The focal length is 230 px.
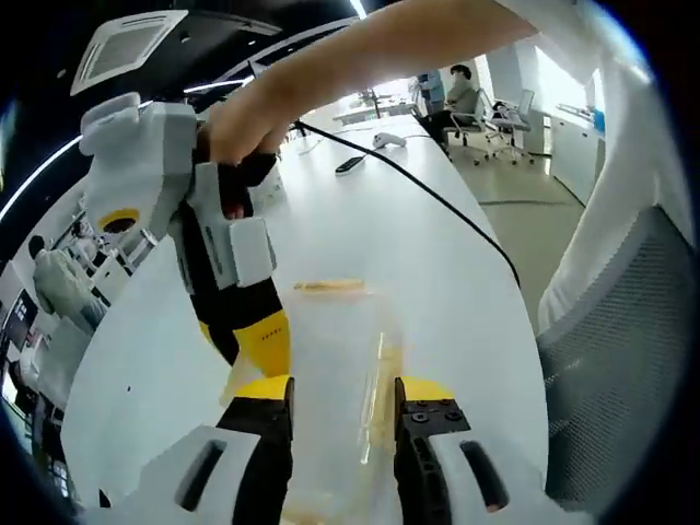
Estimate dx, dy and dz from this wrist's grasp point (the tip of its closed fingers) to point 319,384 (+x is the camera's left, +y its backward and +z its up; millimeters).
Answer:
(24, -78, -58)

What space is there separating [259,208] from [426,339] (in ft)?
1.859

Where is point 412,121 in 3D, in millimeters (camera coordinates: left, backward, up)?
(-370, -1072, 839)

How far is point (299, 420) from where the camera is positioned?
0.178 m

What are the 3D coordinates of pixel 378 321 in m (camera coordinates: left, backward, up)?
(-0.033, -0.239, -0.053)

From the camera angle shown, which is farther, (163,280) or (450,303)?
(163,280)

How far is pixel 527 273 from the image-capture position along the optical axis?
1.100m

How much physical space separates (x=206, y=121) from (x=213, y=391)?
0.274 m

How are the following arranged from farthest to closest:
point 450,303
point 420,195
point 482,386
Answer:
1. point 420,195
2. point 450,303
3. point 482,386

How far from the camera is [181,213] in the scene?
0.406ft

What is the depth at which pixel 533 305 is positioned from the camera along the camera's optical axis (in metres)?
0.959

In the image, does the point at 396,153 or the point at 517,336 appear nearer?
the point at 517,336

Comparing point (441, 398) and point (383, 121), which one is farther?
point (383, 121)

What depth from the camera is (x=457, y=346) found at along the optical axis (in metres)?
0.191

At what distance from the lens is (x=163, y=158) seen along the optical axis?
2.79 inches

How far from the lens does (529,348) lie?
159 mm

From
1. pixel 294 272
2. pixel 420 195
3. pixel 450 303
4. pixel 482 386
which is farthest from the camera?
pixel 420 195

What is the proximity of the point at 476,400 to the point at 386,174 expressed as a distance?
1.704ft

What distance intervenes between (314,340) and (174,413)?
23.1 centimetres

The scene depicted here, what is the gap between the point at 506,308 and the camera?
0.651 ft

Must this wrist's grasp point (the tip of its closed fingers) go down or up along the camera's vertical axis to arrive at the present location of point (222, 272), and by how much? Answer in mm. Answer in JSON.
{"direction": "up", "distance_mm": 49}

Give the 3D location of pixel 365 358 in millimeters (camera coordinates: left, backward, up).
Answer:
(-18, -211, -84)

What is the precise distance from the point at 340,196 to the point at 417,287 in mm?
319

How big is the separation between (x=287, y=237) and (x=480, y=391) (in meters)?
0.391

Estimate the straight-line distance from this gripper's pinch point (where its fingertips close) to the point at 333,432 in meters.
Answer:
0.097

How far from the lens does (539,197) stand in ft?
5.129

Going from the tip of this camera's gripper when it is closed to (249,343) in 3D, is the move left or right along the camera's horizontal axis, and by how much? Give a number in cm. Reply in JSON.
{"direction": "left", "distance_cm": 4.8}
